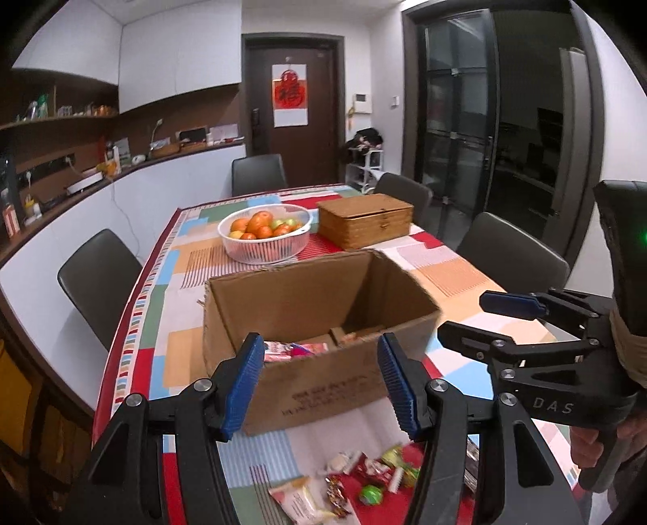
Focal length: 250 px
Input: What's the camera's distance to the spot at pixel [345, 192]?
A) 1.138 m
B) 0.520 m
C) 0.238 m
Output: A
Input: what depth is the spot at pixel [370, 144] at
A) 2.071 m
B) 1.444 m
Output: A
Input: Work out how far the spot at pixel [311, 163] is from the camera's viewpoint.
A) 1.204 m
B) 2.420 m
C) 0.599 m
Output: B
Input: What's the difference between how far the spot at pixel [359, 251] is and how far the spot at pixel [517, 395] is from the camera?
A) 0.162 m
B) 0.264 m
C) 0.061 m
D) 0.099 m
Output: B
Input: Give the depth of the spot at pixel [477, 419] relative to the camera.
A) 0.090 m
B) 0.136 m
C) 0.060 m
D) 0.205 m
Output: C
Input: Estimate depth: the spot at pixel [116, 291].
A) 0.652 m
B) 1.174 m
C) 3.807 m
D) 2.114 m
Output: A
